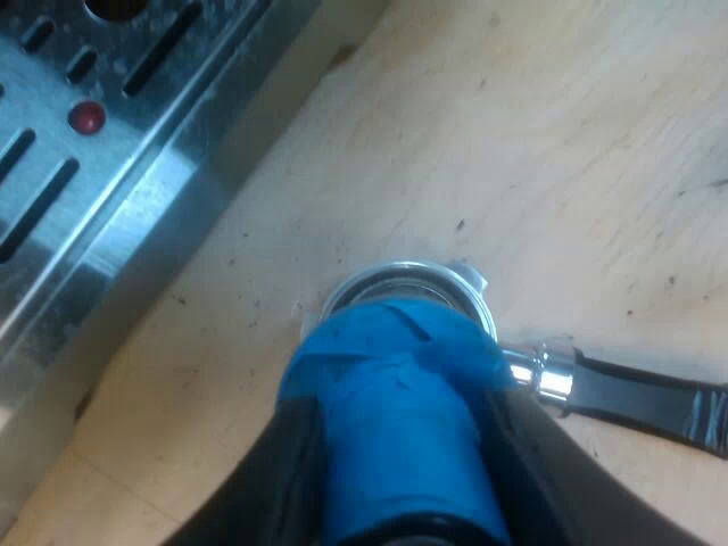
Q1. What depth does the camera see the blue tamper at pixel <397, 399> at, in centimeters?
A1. Somewhere near 10.8cm.

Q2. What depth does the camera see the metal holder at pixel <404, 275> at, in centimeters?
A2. Somewhere near 22.8cm.

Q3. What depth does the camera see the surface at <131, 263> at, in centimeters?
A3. Somewhere near 20.5cm.

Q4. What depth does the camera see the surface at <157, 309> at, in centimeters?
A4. Somewhere near 25.0cm.

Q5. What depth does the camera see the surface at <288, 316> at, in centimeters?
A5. Somewhere near 25.4cm.

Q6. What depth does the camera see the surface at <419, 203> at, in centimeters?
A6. Somewhere near 26.3cm.

